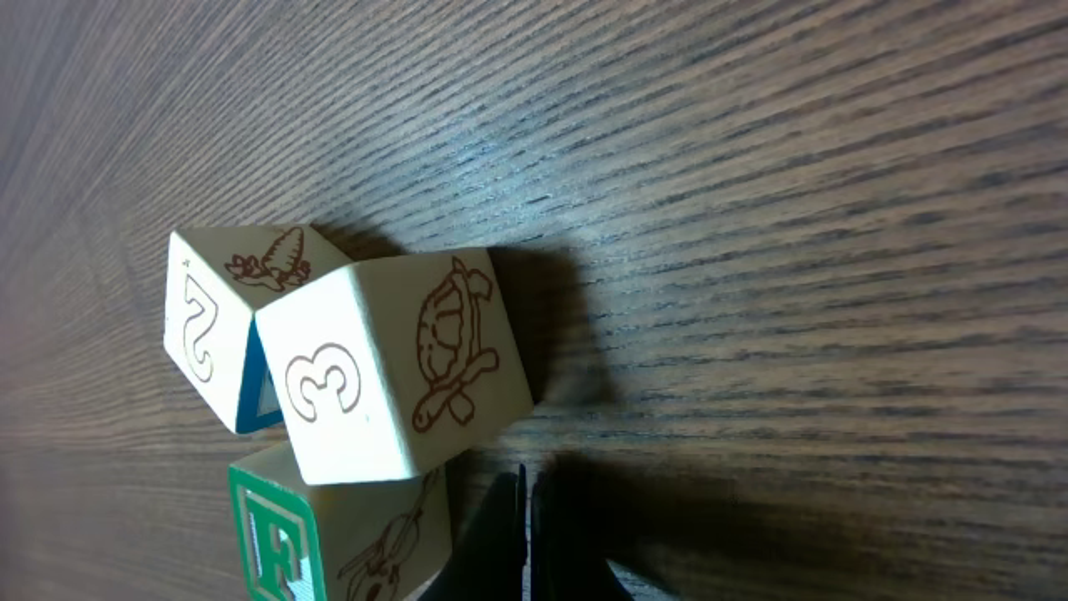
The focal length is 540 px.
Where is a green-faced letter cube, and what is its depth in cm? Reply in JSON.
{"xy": [317, 538], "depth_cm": 8.8}
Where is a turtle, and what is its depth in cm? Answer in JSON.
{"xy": [449, 339], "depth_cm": 8.1}
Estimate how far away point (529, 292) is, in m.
0.092
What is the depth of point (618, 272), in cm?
8.2
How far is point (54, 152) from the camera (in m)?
0.224
